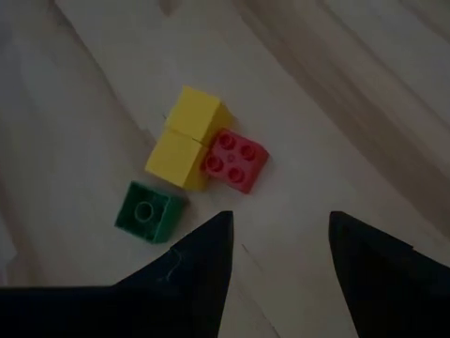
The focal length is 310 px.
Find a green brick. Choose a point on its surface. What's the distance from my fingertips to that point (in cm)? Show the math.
Where the fingertips would meet: pixel (285, 222), depth ~ 10.9 cm
Green brick: pixel (151, 210), depth ~ 20.4 cm
Ahead = object depth - fingertip depth = 20.4 - 10.9 = 9.5 cm
Right of the fingertips ~ -8.0 cm
Down from the fingertips ~ 0.9 cm
Distance = sqrt(ahead**2 + right**2 + down**2) = sqrt(9.5**2 + (-8.0)**2 + 0.9**2) = 12.5 cm
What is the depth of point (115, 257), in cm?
22.1
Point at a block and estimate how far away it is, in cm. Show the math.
Position in the image: (236, 158)
Edge pixels: (211, 148), (259, 172)
Span in pixels = sqrt((259 - 211)**2 + (172 - 148)**2) = 54 px
Real span ~ 3.5 cm
Distance = focal length * real span / span in pixels = 310 * 3.5 / 54 = 20.1 cm
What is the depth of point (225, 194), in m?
0.211
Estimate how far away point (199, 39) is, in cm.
23.7
